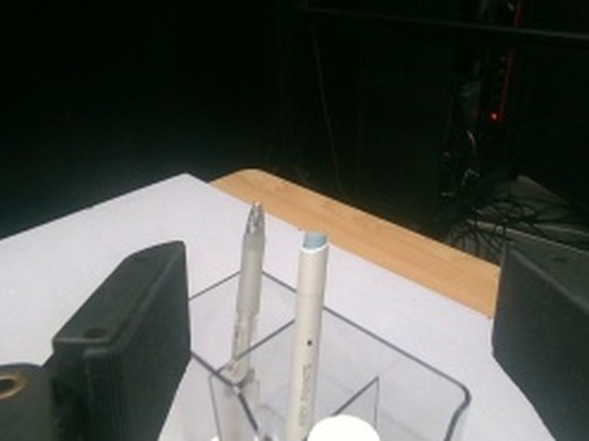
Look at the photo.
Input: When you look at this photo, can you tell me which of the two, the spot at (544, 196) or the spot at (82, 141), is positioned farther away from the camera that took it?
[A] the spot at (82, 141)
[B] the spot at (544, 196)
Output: [B]
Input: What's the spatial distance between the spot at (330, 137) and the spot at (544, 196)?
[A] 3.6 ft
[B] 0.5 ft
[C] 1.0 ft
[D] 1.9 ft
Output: [A]
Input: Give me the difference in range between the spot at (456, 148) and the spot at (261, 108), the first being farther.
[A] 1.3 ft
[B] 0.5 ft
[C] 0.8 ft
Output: [A]
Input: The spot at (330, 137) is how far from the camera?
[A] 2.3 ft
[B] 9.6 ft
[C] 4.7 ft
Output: [C]
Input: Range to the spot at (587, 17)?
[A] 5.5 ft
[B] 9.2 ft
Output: [A]
